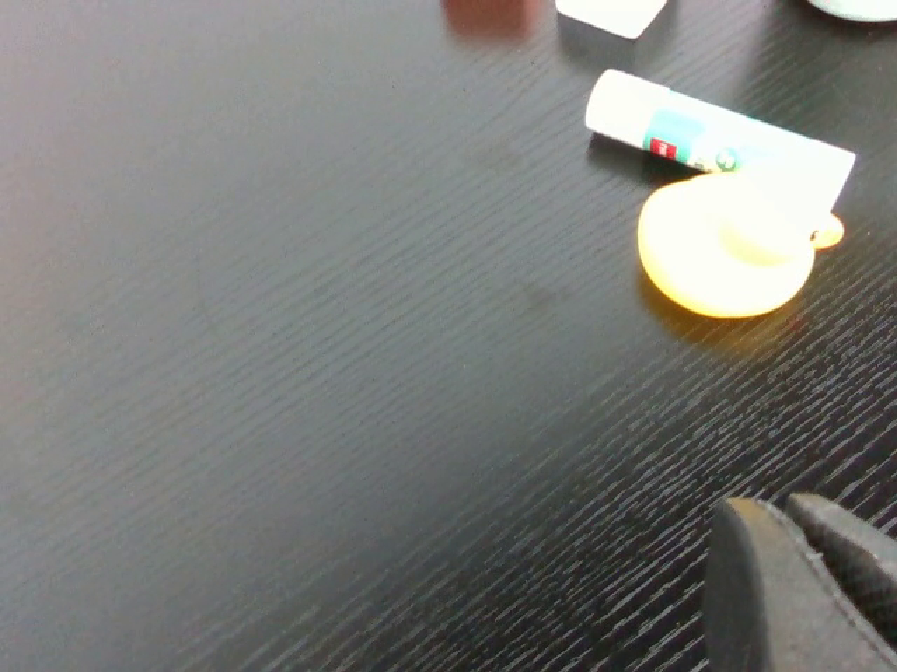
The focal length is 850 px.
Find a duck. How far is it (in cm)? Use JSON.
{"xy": [726, 251], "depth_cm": 22.8}
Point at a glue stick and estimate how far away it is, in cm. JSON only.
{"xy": [711, 139], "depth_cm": 25.4}
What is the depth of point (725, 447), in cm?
22.8
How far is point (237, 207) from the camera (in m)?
0.298
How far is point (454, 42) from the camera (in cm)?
32.0
